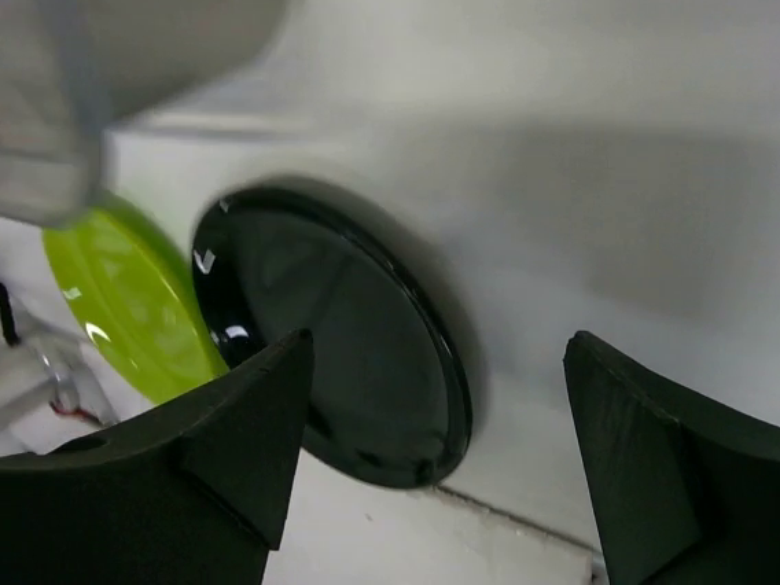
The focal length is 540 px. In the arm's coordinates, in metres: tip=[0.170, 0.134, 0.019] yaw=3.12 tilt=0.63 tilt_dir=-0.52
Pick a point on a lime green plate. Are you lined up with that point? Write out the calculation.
Lime green plate: pixel (120, 272)
Going straight down, the gripper lands at: (500, 278)
Gap right in the image ≈ -0.239 m
Gap up in the image ≈ -0.076 m
Image right, in the arm's axes = (cos(yaw), sin(yaw)) = (cos(3.12), sin(3.12)) = (-1.000, 0.022)
Image up, in the arm's axes = (-sin(yaw), cos(yaw)) = (-0.022, -1.000)
Move = gap right · image right + gap up · image up = -0.239 · (-1.000, 0.022) + (-0.076) · (-0.022, -1.000) = (0.241, 0.071) m
Target = tip + move = (0.170, 0.134) + (0.241, 0.071) = (0.411, 0.205) m
Distance to move = √(0.241² + 0.071²) = 0.251 m
Lined up (within 0.02 m)? 0.251 ≥ 0.02, so no
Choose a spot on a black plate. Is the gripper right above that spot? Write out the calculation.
Black plate: pixel (282, 262)
Going straight down, the gripper lands at: (500, 278)
Gap right in the image ≈ -0.096 m
Gap up in the image ≈ -0.022 m, after correcting for the viewing angle (in raw pixels, the point is above the landing spot)
Image right, in the arm's axes = (cos(yaw), sin(yaw)) = (cos(3.12), sin(3.12)) = (-1.000, 0.022)
Image up, in the arm's axes = (-sin(yaw), cos(yaw)) = (-0.022, -1.000)
Move = gap right · image right + gap up · image up = -0.096 · (-1.000, 0.022) + (-0.022) · (-0.022, -1.000) = (0.096, 0.020) m
Target = tip + move = (0.170, 0.134) + (0.096, 0.020) = (0.266, 0.154) m
Distance to move = √(0.096² + 0.020²) = 0.098 m
Lined up (within 0.02 m)? 0.098 ≥ 0.02, so no
